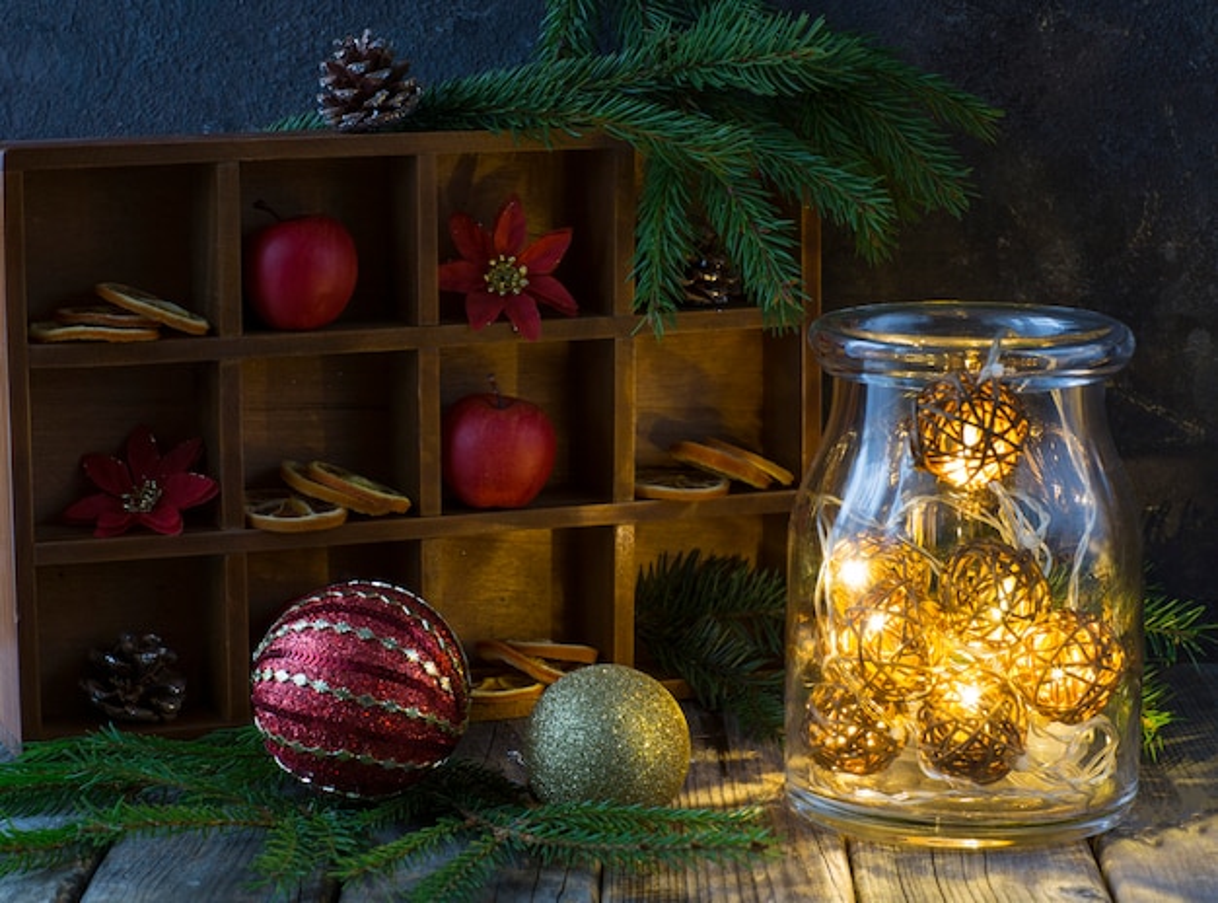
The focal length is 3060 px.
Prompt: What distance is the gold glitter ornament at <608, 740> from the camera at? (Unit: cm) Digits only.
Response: 115.1

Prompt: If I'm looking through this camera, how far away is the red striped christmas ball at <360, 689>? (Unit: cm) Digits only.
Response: 114.8

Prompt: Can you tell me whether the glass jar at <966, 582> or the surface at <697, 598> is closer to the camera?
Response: glass jar at <966, 582>

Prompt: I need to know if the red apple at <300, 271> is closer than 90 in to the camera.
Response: Yes.

